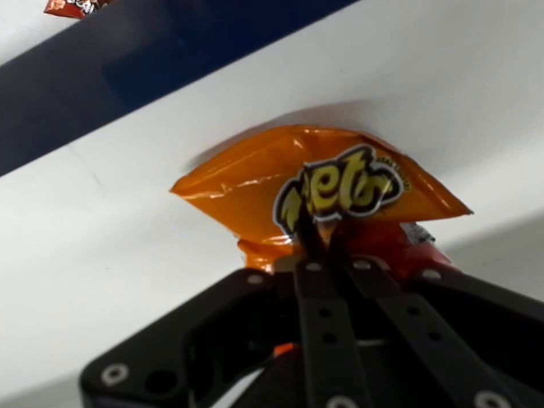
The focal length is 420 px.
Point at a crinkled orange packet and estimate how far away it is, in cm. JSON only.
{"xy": [332, 170], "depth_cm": 14.2}
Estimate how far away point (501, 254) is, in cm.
35.3
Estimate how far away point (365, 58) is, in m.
0.146
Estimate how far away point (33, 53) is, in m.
0.191
